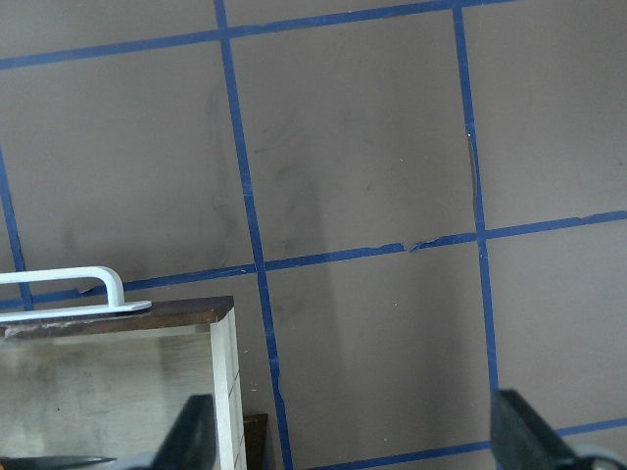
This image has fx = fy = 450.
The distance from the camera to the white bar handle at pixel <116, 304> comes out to 328 millimeters.
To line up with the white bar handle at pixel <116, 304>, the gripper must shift left.
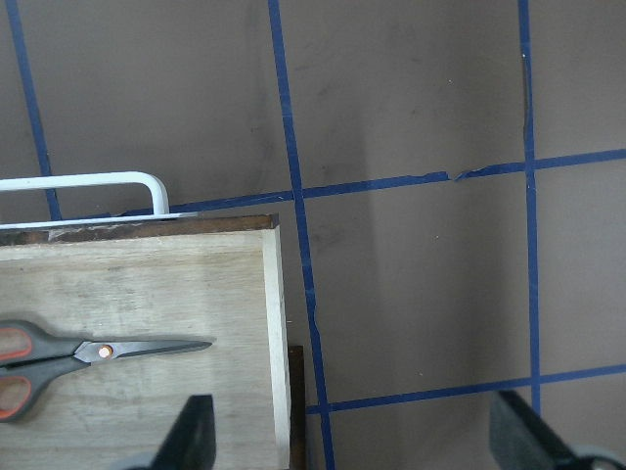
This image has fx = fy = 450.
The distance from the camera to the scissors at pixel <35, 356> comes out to 341 millimeters.
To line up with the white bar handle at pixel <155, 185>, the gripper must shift left.
